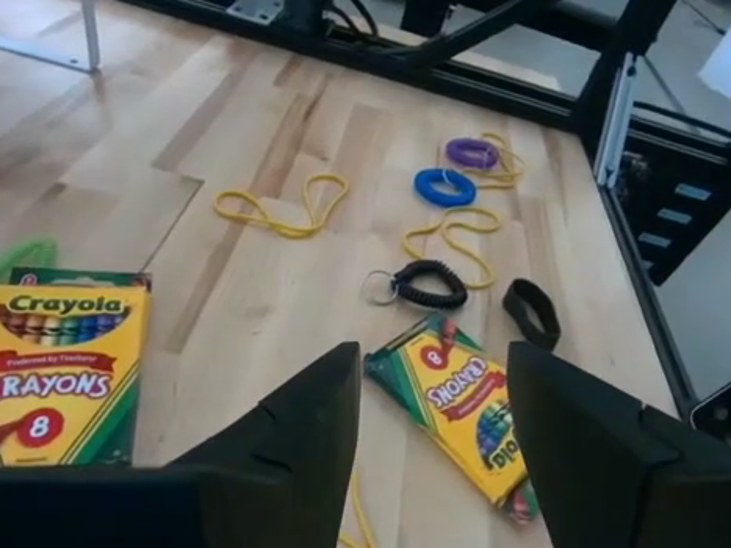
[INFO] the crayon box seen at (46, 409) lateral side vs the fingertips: Left
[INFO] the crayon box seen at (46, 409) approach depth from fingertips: 0.095 m
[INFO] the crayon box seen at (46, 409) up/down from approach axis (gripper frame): 0.081 m down
